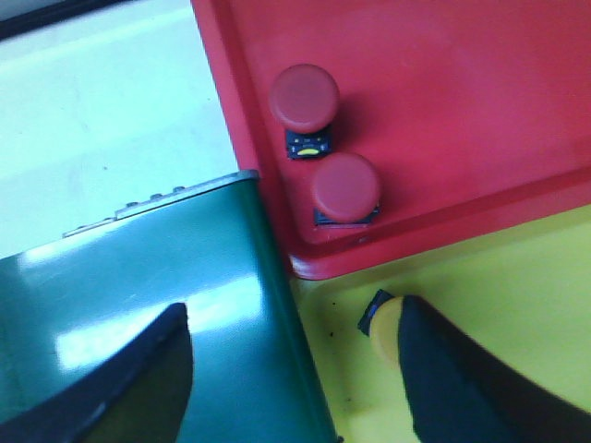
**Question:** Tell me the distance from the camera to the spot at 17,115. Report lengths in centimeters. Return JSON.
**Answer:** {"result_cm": 33.7}

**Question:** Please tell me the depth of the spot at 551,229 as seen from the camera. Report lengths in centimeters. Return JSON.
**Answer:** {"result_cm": 30.3}

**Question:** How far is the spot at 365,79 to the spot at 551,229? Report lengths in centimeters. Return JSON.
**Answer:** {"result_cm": 16.1}

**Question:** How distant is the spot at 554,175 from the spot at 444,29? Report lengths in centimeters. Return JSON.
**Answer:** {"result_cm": 12.5}

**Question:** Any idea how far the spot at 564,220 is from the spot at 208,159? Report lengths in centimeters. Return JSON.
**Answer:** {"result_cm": 24.4}

